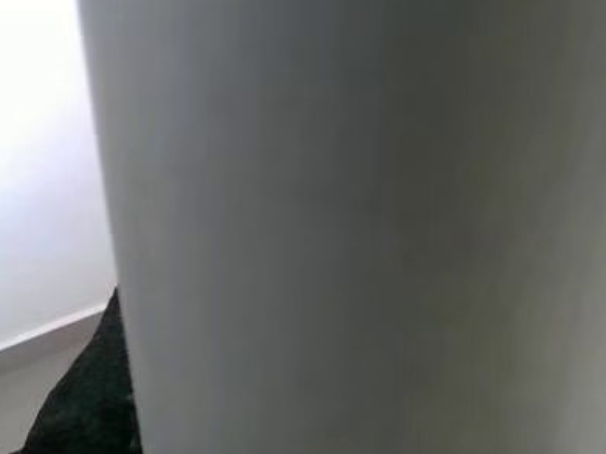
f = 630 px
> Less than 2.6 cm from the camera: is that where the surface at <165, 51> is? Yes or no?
No
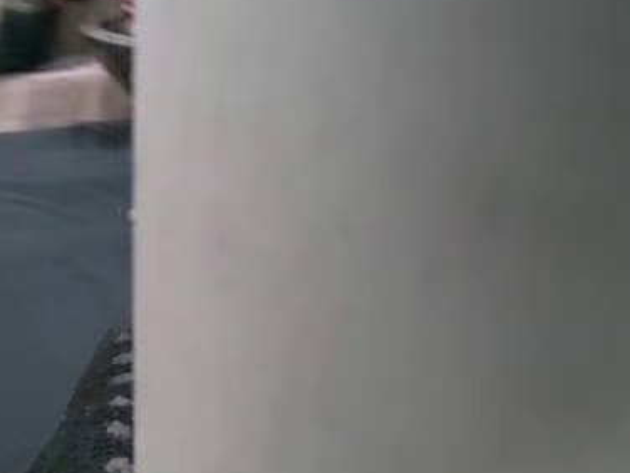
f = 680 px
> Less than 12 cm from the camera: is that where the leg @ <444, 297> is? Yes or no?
Yes
